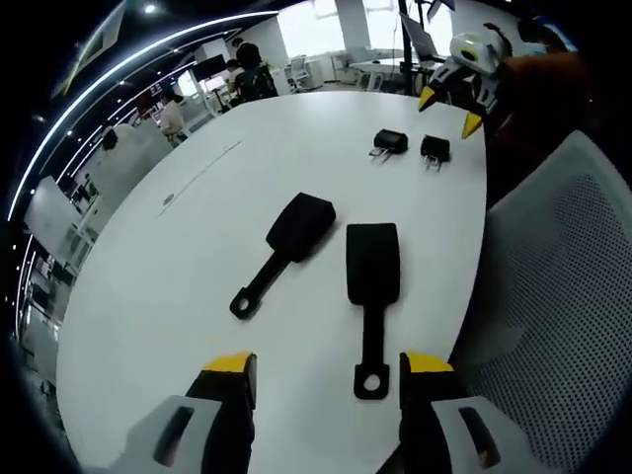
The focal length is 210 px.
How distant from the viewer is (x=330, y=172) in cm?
30.9

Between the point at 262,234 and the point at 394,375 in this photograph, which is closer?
the point at 394,375

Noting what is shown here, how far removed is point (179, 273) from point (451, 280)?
0.35 m

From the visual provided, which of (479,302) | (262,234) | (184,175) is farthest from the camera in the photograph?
(184,175)

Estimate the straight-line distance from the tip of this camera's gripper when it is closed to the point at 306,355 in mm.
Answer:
70

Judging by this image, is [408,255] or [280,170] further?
[280,170]

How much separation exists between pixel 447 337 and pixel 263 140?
514mm

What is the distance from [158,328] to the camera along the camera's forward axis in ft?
0.69

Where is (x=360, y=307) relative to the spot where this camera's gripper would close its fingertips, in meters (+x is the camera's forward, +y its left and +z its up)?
(0.073, -0.029, 0.006)

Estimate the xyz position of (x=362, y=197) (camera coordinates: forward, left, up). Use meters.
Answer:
(0.265, -0.049, 0.070)

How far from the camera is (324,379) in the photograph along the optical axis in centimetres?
15.7

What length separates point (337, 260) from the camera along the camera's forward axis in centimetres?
22.1

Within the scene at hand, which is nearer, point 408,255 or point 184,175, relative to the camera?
point 408,255

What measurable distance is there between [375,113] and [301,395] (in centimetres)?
56.6

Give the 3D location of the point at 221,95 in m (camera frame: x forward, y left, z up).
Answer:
(2.354, 1.677, 2.514)

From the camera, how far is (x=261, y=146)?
416mm

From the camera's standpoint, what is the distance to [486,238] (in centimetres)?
20.9

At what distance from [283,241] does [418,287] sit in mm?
144

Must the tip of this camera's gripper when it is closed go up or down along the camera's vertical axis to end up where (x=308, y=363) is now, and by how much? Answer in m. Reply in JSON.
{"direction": "down", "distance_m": 0.042}

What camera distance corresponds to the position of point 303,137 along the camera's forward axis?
1.308 feet

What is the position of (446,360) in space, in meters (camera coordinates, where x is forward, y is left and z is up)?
(0.144, -0.107, -0.097)

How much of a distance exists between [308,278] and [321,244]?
0.04 metres

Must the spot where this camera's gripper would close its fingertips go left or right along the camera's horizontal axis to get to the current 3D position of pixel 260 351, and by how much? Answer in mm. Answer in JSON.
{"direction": "left", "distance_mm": 67}

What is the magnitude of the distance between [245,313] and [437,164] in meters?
0.34

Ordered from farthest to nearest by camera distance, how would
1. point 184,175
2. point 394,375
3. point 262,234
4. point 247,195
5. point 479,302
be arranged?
point 184,175
point 247,195
point 262,234
point 479,302
point 394,375

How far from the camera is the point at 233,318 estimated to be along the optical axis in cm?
20.3

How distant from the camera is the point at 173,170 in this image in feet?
1.65
